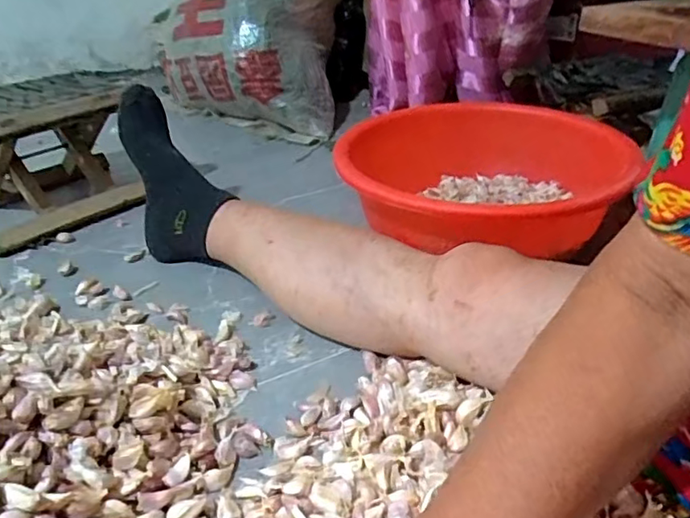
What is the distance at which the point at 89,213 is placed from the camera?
32.06 inches

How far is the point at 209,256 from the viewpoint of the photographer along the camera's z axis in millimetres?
733

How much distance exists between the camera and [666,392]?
298mm

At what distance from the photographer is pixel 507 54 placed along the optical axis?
959 millimetres

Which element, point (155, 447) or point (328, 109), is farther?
point (328, 109)

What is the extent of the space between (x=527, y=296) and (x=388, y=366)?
0.501 feet

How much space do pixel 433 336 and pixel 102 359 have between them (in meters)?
0.296

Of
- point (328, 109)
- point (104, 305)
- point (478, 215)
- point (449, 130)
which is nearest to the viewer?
point (478, 215)

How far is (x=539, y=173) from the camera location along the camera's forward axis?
2.783 ft

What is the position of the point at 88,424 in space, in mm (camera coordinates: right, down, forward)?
(-199, 128, 438)

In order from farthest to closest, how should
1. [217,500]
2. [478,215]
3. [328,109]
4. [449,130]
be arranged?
[328,109] → [449,130] → [478,215] → [217,500]

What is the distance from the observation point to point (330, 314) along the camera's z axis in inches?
22.62

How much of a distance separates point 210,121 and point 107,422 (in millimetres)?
851

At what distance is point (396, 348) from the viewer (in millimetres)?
555

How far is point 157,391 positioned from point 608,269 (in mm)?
364

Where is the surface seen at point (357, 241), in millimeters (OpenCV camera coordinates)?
(13, -18, 596)

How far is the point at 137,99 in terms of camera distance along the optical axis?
726 mm

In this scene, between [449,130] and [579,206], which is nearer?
[579,206]

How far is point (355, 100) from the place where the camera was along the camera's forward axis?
49.43 inches

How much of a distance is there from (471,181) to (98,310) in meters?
0.563

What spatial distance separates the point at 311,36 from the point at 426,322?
789 mm

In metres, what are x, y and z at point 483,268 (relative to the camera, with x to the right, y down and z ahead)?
(0.121, 0.008, 0.492)

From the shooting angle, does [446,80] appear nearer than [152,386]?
No
